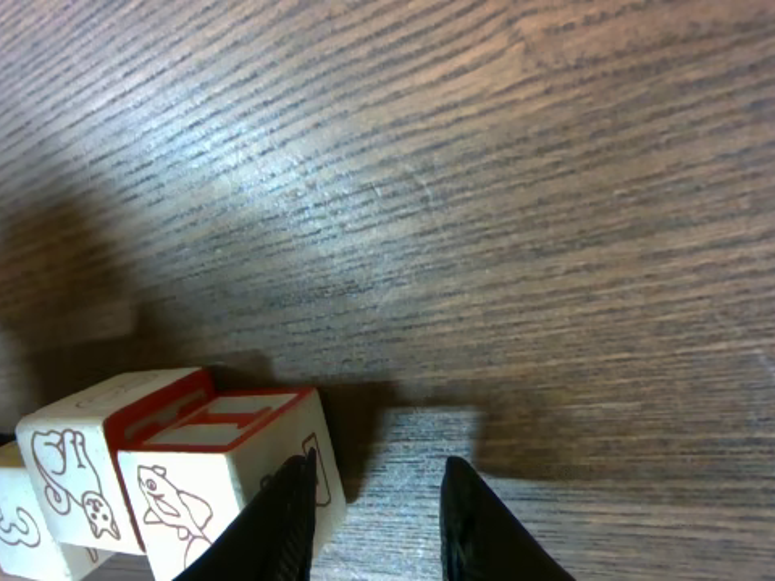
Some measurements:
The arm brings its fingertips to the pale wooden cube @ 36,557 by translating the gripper eighty-one millimetres to the left, thirty-nine millimetres down and fourteen millimetres forward.
